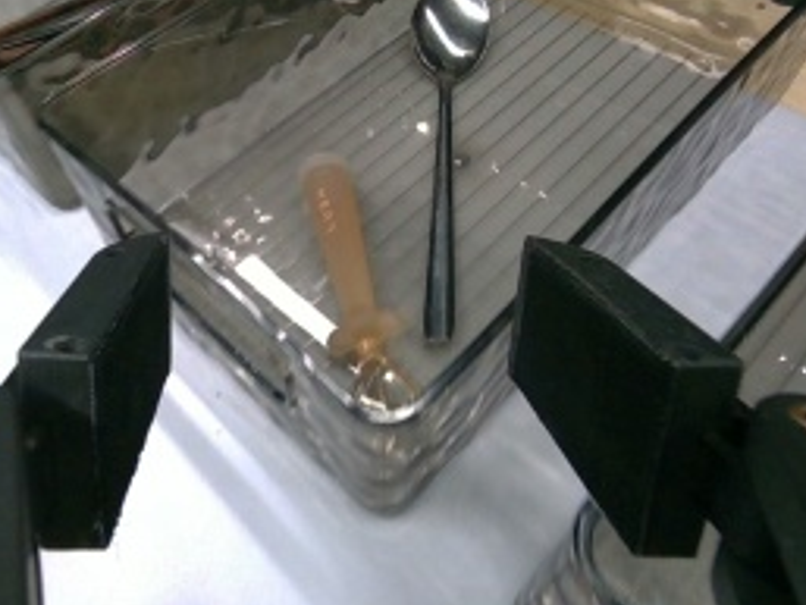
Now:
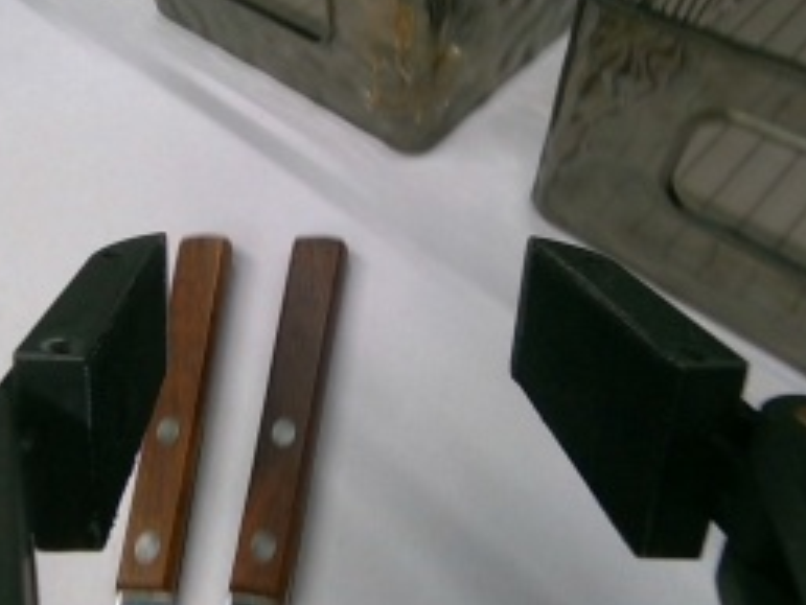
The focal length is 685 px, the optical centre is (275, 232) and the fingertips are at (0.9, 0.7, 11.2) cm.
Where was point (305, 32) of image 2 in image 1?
[265, 380]
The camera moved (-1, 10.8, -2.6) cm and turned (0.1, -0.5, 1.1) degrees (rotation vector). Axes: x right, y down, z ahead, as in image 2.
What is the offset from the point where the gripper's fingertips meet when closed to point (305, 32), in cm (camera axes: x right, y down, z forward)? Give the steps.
Match in image 1: (265, 380)
Lens distortion: small
With the camera's turn undone = (265, 380) rotated by (-0.1, 0.5, -1.1) degrees = (274, 381)
Parallax in y = 381 − 32 = 349 px
Pixels from centre = 381 − 232 = 149 px
Depth = (focal length × move down − pixels from centre × move ahead) / parallax = (685 × 10.8 − 149 × (-2.6)) / 349 = (7398 − (-387.4)) / 349 = 7785.4 / 349 = 22.3 cm
Right of the camera = (x − centre x) × depth / focal length = (305 − 275) × 22.3 / 685 = 1.0 cm
Down from the camera = (y − centre y) × depth / focal length = (32 − 232) × 22.3 / 685 = -6.5 cm
From the fingertips = (right, down, depth) − fingertips = (1.0, -6.5, 22.3) − (0.9, 0.7, 11.2) = (0.1, -7.2, 11.1) cm
Would closing now pinch that exact spot? no
